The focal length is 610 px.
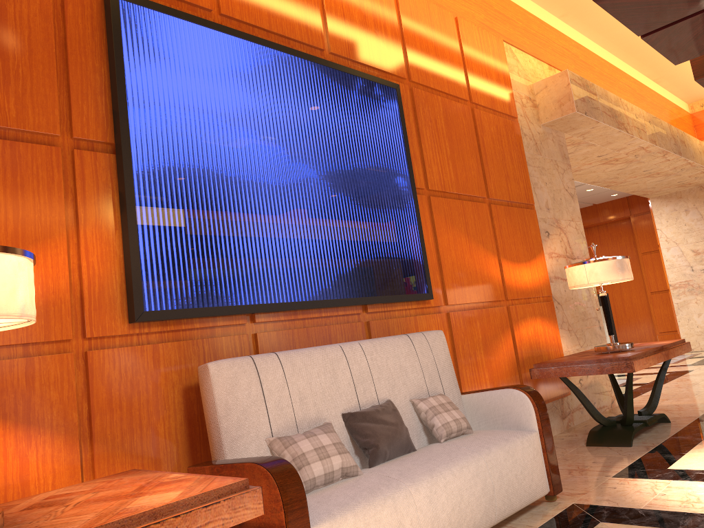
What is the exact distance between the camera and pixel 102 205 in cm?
246

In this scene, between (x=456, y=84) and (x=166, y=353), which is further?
(x=456, y=84)

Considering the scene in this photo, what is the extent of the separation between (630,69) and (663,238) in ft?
12.1

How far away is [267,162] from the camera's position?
122 inches

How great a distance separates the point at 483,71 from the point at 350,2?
1620 millimetres

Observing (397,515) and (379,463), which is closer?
(397,515)

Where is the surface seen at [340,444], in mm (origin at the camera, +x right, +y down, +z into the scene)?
(-46, 835, 2484)

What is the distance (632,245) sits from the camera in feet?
41.9

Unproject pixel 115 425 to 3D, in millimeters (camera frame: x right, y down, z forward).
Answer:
(-896, 707, 2312)

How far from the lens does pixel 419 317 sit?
3.80m

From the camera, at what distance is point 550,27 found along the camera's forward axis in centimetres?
657

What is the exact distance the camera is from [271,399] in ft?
8.21

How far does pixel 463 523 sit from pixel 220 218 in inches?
65.8

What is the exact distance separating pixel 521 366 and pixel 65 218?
3.40 m

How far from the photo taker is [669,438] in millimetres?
4129

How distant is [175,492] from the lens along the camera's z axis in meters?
1.64

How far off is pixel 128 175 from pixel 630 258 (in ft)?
40.4

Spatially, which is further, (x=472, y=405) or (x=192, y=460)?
(x=472, y=405)

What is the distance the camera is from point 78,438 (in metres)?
2.21

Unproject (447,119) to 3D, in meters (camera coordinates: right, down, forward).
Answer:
(0.72, -0.90, 4.56)

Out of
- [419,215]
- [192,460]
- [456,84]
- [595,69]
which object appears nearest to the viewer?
[192,460]

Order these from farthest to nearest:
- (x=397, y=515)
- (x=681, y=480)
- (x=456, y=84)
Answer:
(x=456, y=84) > (x=681, y=480) > (x=397, y=515)

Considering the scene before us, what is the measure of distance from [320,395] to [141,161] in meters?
1.27
